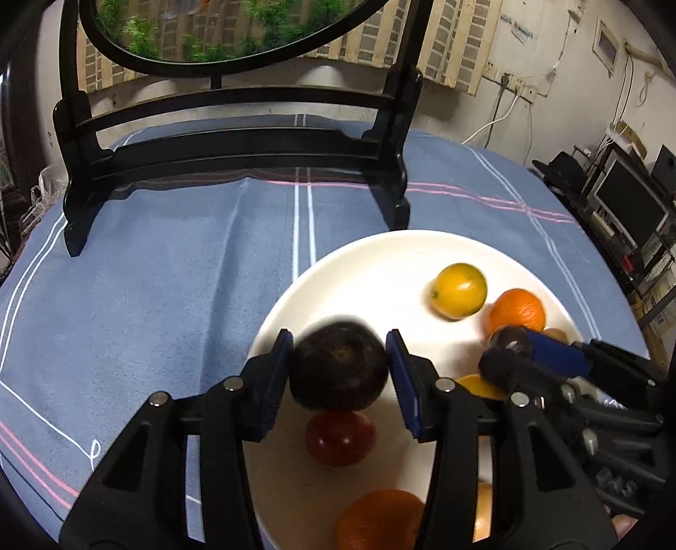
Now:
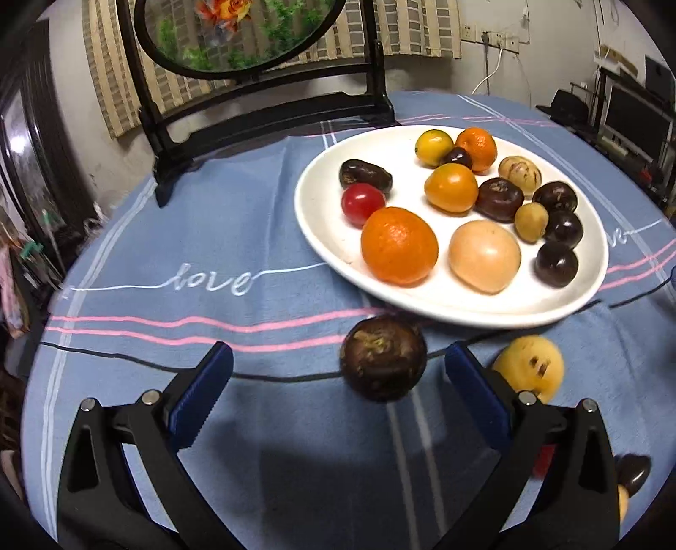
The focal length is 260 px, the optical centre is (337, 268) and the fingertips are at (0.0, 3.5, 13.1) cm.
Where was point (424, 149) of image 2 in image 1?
[447, 297]
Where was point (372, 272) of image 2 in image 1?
out of view
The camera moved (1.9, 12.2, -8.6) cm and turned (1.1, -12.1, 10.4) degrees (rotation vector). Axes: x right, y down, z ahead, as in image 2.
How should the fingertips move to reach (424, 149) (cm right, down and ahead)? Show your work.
In image 1: (447, 297)
Lens distortion: too large to triangulate
Depth by eye ≈ 22.4 cm
Right of the camera ≈ 8.4 cm
Down from the camera ≈ -11.5 cm
Offset = (right, down, depth) - fingertips = (8.4, -11.5, 22.4) - (0.0, 3.5, 13.1) = (8.4, -15.0, 9.3) cm
Would closing now pinch that exact spot? no
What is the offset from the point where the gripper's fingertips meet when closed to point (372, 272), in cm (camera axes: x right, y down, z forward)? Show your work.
In image 1: out of view, so can't triangulate
Depth by eye ≈ 14.0 cm
Right of the camera = (x - centre x) * depth / focal length = (372 - 337) * 14.0 / 260 = 1.9 cm
Down from the camera = (y - centre y) * depth / focal length = (272 - 268) * 14.0 / 260 = 0.2 cm
Offset = (right, down, depth) - fingertips = (1.9, 0.2, 14.0) - (0.0, 3.5, 13.1) = (1.9, -3.3, 0.9) cm
Would closing now pinch that exact spot? no
